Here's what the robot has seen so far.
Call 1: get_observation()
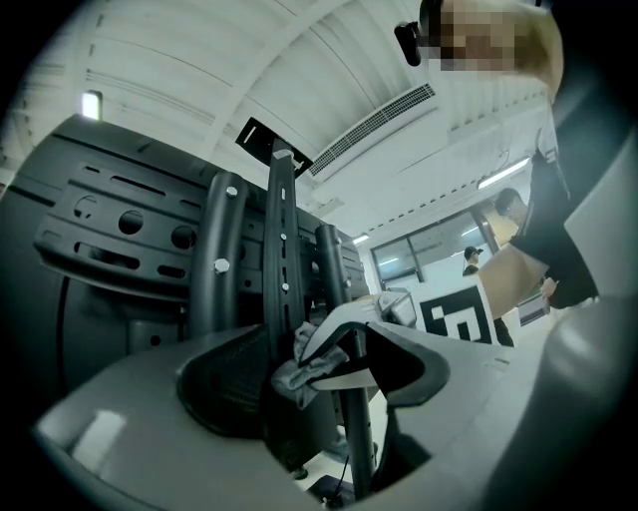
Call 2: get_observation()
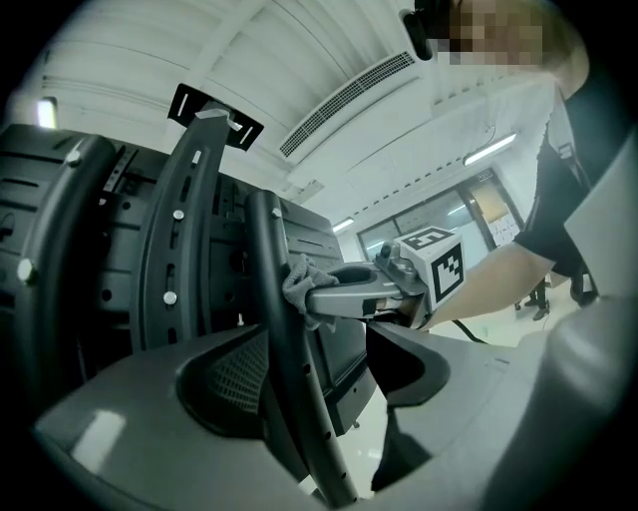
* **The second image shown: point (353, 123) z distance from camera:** 104 cm.
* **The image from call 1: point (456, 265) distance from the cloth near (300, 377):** 381 cm.
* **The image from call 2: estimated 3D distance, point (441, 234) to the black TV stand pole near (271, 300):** 20 cm.
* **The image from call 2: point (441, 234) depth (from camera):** 14 cm.
